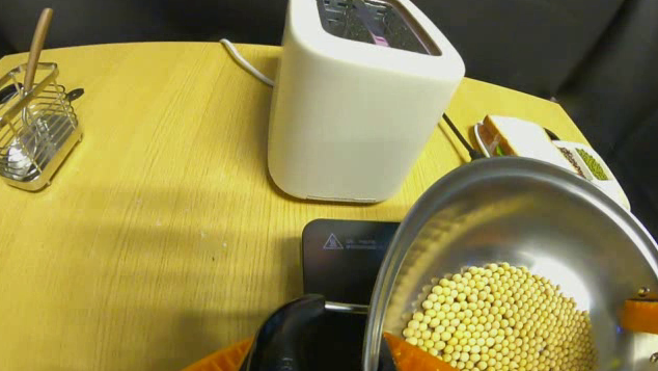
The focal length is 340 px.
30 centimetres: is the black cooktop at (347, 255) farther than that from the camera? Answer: no
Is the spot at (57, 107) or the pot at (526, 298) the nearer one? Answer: the pot at (526, 298)
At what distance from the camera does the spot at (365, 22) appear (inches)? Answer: 10.5 inches
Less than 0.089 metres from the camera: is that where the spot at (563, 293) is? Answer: no
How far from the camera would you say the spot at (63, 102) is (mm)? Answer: 250 millimetres
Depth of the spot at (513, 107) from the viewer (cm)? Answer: 50.9 centimetres
